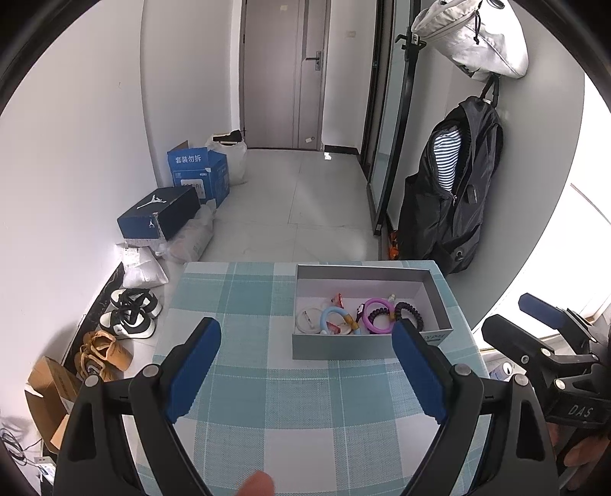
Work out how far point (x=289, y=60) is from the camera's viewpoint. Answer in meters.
Its depth is about 1.634 meters.
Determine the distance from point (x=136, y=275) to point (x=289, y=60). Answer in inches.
Looks like 86.9 inches.
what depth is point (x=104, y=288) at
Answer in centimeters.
Its depth is about 71.5 centimeters.
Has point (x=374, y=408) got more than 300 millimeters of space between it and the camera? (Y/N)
N
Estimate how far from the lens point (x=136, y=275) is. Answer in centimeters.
About 79.5 centimeters.
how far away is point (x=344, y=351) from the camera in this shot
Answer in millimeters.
242 millimeters or so.
